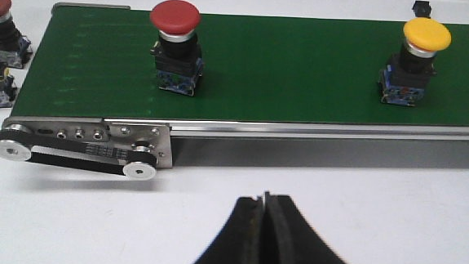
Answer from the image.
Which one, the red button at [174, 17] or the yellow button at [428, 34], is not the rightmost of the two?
The red button.

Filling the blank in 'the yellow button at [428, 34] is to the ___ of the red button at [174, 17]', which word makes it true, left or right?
Right.

